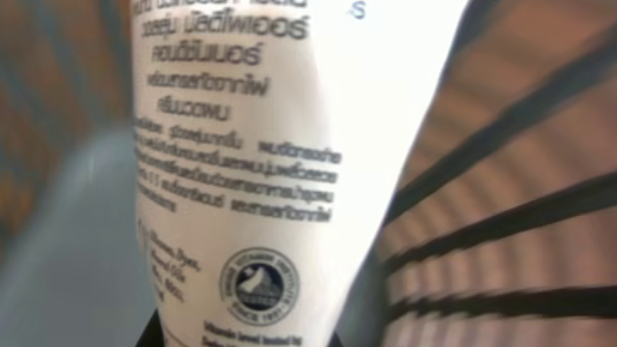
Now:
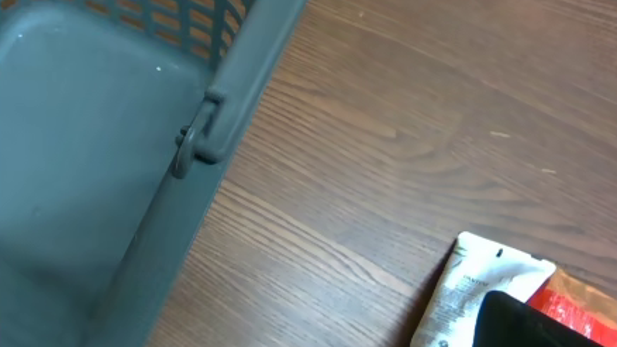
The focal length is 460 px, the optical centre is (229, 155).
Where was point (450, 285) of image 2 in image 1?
out of view
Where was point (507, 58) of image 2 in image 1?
out of view
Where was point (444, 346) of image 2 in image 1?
out of view
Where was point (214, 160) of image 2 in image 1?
moved
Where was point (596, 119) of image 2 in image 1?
out of view
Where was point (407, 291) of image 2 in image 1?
out of view
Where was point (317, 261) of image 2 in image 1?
out of view
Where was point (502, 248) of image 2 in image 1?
out of view
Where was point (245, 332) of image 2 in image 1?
out of view
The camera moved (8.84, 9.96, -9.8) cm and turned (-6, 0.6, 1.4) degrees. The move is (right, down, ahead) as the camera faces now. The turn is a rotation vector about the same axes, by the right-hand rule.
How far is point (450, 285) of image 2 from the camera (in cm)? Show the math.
In image 1: out of view, so can't triangulate
Depth by eye: about 37.1 cm
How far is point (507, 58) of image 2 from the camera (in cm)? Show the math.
In image 1: out of view, so can't triangulate
Depth by eye: about 45.7 cm
